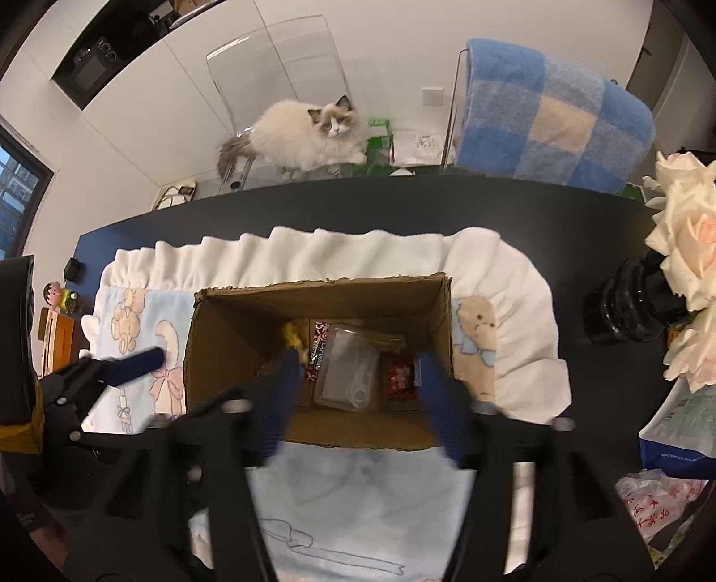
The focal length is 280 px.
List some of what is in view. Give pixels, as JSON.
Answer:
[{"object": "red-printed plastic bag", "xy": [658, 502]}, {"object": "small figurine", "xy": [57, 296]}]

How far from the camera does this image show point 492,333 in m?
0.27

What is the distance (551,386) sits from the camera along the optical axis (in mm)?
213

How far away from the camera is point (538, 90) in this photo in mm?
313

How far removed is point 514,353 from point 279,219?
1.149 feet

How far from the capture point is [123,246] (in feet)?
1.51

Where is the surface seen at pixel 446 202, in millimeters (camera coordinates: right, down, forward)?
(115, -106, 339)

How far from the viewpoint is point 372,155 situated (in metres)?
1.13

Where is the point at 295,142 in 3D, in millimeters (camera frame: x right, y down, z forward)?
(-187, -413, 718)

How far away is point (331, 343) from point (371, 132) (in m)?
1.02

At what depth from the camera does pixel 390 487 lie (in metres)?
0.24

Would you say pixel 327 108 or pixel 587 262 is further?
pixel 327 108

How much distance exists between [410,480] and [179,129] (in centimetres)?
167.4

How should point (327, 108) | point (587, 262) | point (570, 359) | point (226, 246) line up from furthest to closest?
1. point (327, 108)
2. point (226, 246)
3. point (587, 262)
4. point (570, 359)

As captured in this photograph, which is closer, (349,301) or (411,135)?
(349,301)

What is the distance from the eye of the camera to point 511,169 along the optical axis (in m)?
0.49

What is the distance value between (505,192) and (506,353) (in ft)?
0.72

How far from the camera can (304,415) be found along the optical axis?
0.24 m
